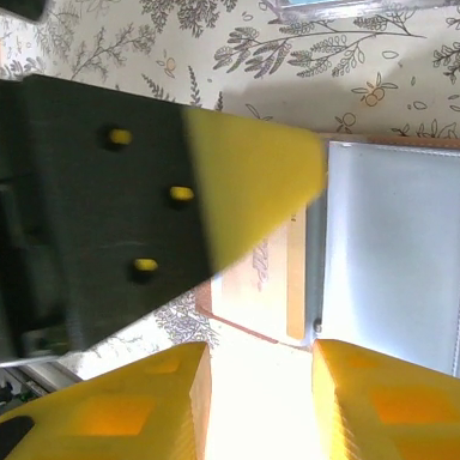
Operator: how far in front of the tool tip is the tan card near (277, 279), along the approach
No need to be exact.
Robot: 4 in
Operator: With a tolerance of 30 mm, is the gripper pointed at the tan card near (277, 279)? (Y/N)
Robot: N
